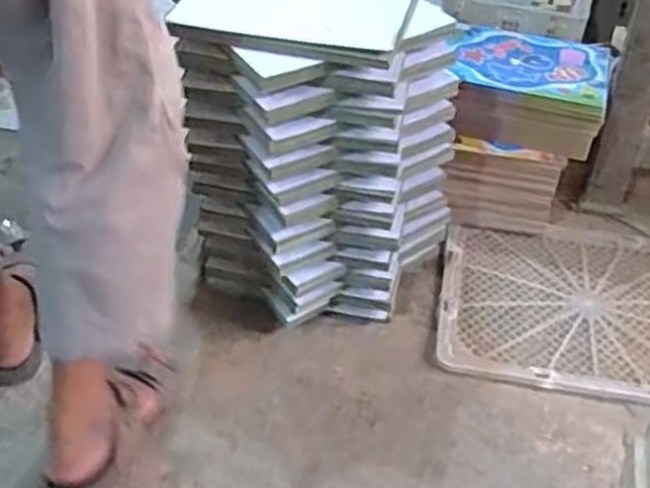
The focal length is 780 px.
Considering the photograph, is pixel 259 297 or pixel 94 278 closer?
pixel 94 278

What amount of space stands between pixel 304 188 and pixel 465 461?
43.0 centimetres

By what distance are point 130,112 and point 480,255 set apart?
0.74 metres

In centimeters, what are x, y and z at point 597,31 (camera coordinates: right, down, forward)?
(64.3, -50.3, 176.7)

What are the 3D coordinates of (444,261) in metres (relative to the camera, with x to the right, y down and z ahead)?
(0.209, 0.026, 1.368)

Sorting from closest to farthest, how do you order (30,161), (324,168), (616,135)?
(30,161) < (324,168) < (616,135)

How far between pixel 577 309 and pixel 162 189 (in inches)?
28.77

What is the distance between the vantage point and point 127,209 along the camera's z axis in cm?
88.7

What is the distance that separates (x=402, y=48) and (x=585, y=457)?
1.998 feet

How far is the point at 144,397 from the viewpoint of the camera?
1080 mm

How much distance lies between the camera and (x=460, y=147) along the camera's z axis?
1.34 m

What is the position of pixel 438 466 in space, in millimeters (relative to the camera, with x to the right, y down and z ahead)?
(154, 293, 1102)

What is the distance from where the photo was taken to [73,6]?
72.7 centimetres

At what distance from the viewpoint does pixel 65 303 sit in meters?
0.94

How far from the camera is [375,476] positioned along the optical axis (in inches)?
42.77

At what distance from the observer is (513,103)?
1273 mm

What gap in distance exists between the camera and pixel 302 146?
39.79 inches

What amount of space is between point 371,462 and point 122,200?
0.50 metres

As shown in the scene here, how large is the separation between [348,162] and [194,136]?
22.7 cm

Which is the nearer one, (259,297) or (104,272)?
(104,272)

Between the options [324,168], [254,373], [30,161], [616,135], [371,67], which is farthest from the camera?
[616,135]

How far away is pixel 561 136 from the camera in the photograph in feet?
4.21

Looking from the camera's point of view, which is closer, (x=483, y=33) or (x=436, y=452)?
(x=436, y=452)
